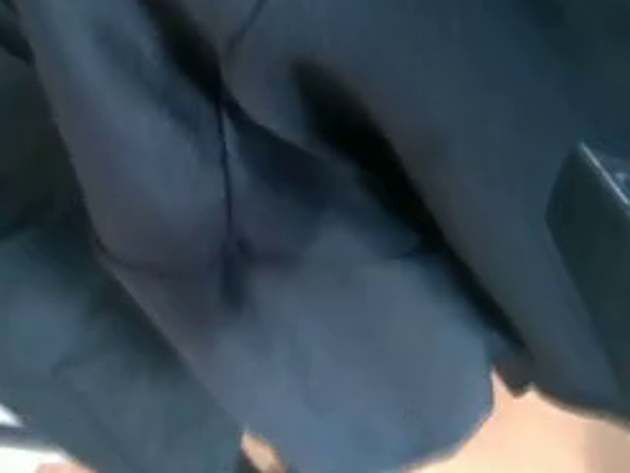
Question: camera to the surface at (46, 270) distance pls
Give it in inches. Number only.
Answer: 15.3

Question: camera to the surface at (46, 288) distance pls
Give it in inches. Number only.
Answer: 15.3

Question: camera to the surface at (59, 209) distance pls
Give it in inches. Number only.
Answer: 15.4

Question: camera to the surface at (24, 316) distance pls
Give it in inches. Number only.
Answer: 15.0

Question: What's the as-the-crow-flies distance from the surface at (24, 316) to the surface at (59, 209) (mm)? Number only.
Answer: 54

